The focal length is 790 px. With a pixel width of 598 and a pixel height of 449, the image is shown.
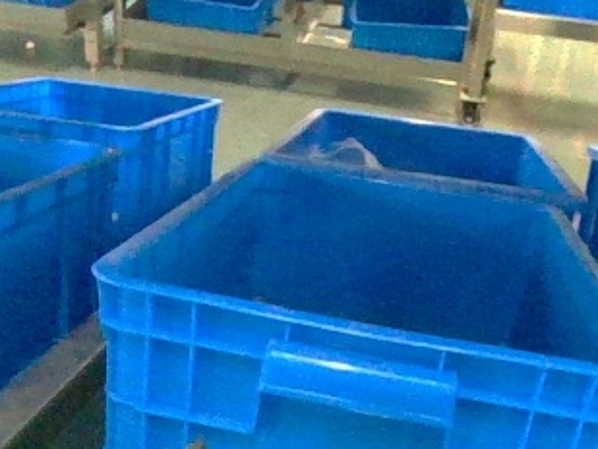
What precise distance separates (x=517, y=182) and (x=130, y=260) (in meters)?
0.88

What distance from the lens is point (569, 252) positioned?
0.64 metres

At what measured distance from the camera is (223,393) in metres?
0.43

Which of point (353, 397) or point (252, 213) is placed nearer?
point (353, 397)

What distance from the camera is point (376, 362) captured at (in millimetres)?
406

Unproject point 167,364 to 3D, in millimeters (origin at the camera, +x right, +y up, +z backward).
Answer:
(-75, -80, -439)

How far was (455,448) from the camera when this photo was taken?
417 millimetres

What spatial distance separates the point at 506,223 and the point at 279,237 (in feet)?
0.77

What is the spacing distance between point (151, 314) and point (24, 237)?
0.764ft

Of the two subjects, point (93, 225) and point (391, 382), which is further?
point (93, 225)

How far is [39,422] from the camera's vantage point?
55.4 centimetres

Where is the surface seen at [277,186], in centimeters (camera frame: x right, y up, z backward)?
(-2.3, 3.8, -82.9)

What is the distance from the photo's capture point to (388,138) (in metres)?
1.27

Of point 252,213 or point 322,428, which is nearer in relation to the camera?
point 322,428

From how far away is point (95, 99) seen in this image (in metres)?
1.34

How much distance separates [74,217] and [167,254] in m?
0.20

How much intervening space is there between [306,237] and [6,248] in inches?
13.04

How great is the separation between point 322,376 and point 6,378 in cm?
31.4

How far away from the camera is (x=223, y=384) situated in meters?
0.43

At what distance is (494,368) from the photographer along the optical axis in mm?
401

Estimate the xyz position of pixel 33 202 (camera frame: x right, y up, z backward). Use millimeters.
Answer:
(-209, 16, -624)
